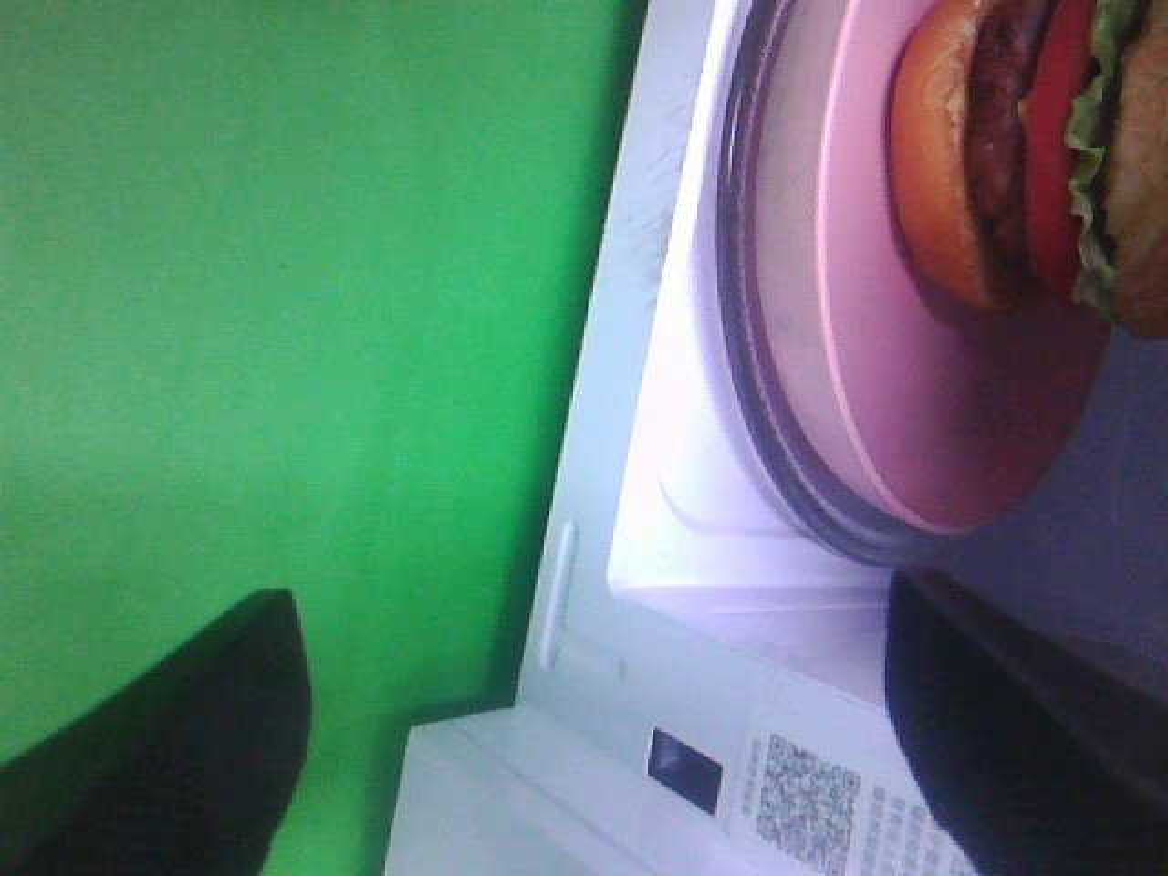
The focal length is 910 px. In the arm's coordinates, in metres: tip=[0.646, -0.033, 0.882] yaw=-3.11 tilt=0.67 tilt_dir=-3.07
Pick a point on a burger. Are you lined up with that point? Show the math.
Burger: at (1022, 148)
Where the gripper would land if lowered straight down: (225, 387)
Error right in the picture ≈ 0.185 m
Error up in the picture ≈ 0.054 m
Picture right, in the arm's axes = (cos(yaw), sin(yaw)) = (cos(-3.11), sin(-3.11)) = (-1.000, -0.032)
Picture up, in the arm's axes = (-sin(yaw), cos(yaw)) = (0.032, -1.000)
Move = error right · picture right + error up · picture up = 0.185 · (-1.000, -0.032) + 0.054 · (0.032, -1.000) = (-0.183, -0.060) m
New position = tip + move = (0.646, -0.033) + (-0.183, -0.060) = (0.463, -0.093) m
Distance to move = √((-0.183)² + (-0.060)²) = 0.193 m
Lined up (within 0.02 m)? 0.193 ≥ 0.02, so no
